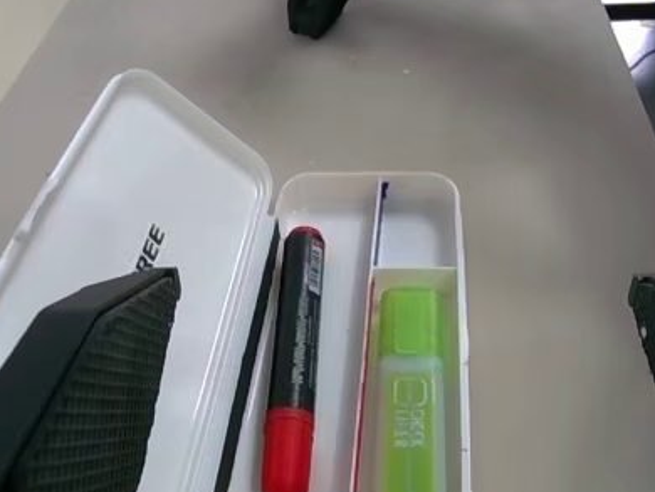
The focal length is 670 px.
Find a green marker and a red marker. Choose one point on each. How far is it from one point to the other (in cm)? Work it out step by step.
Green marker: at (410, 450), depth ≈ 22.9 cm
Red marker: at (291, 368), depth ≈ 24.6 cm
Difference across the image ≈ 5.0 cm
Depth difference = 24.6 − 22.9 = 1.7 cm
Total distance = √(difference across the image² + depth difference²) = √(5.0² + 1.7²) = 5.3 cm
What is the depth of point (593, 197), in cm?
31.8
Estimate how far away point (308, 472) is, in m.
0.23
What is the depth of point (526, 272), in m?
0.29
